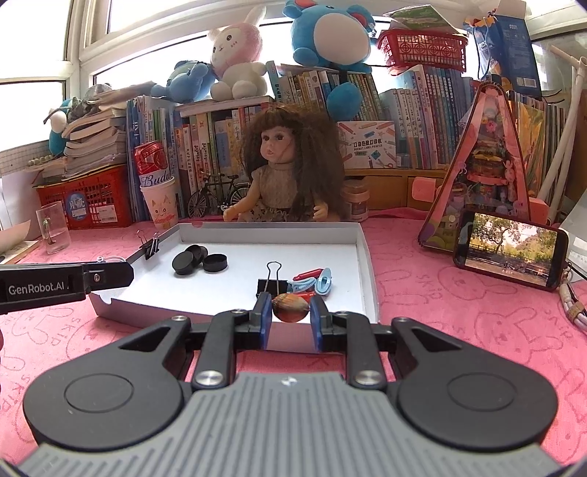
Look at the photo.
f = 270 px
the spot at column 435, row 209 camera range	13.6 in
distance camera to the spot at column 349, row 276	12.6 in
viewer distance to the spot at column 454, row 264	12.7 in
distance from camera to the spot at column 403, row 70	19.5 in
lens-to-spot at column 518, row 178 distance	10.3 in
